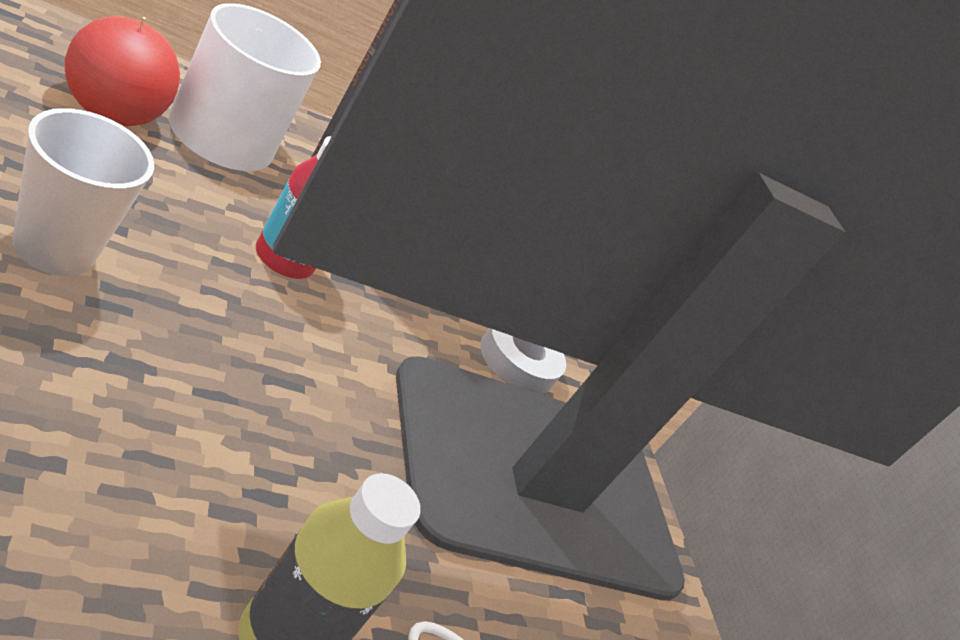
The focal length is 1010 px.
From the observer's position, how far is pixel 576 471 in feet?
2.245

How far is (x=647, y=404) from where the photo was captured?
649mm

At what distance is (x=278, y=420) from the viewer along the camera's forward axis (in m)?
0.640

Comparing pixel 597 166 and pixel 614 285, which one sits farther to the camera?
pixel 614 285

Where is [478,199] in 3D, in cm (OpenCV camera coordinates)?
(-0.1, -6.6, 55.8)

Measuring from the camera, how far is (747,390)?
2.275 ft

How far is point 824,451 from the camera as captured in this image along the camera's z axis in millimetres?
1146

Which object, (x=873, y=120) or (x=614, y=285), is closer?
(x=873, y=120)

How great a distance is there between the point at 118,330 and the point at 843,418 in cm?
50.0

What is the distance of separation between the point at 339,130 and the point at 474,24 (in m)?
0.088

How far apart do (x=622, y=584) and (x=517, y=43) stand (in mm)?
374

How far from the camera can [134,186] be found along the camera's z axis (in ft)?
1.963

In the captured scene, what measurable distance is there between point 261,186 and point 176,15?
1671 mm

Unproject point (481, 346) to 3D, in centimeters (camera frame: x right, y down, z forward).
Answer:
(0.1, 2.1, 81.6)

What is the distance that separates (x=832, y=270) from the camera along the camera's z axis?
2.066ft

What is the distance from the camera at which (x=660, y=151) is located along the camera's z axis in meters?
0.553

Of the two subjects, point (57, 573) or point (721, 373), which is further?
point (721, 373)

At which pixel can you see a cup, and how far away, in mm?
[68,202], 588 mm
